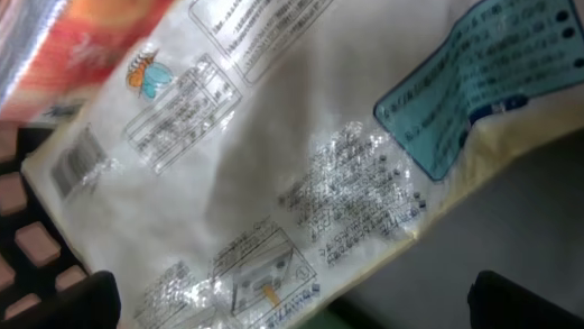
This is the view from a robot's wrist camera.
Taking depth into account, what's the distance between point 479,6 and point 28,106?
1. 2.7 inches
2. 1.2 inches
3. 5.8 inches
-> 3. 5.8 inches
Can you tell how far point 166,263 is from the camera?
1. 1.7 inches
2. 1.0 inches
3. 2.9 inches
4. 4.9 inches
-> 4. 4.9 inches
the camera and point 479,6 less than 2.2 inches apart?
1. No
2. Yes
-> 1. No
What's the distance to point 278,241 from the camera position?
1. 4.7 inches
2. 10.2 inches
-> 1. 4.7 inches
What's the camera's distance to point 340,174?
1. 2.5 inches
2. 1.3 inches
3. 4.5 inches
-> 3. 4.5 inches
